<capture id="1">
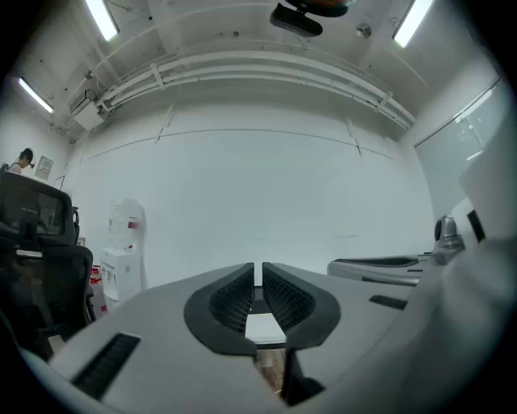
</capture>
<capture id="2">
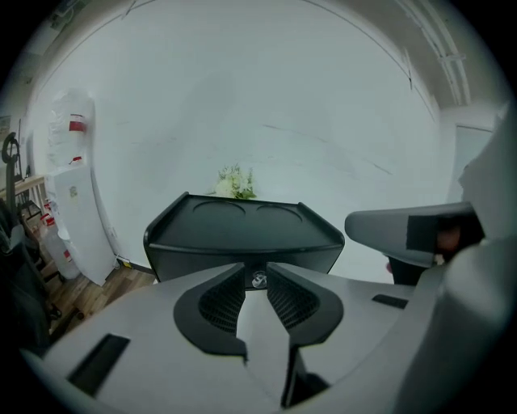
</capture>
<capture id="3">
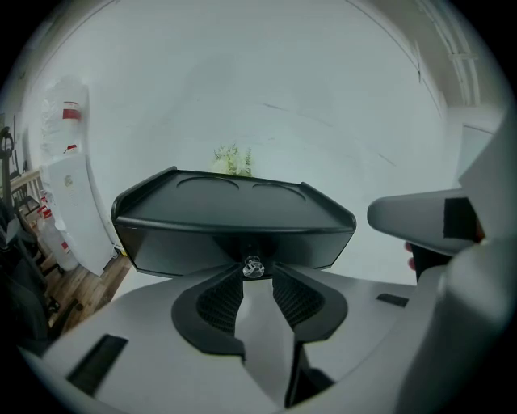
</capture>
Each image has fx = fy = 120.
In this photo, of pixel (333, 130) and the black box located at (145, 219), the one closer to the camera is the black box located at (145, 219).
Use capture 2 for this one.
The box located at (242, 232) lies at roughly 14.4 cm from the camera.
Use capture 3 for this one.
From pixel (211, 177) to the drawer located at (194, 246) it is 10.4 cm.
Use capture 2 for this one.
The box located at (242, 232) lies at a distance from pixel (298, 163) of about 48.4 cm.
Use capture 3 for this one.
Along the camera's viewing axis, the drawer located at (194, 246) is 10.2 cm out.
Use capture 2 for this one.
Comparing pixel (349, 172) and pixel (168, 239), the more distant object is pixel (349, 172).
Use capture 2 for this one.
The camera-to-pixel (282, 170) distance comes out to 52.8 cm.
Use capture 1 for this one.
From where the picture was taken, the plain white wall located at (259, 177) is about 104.0 cm away.
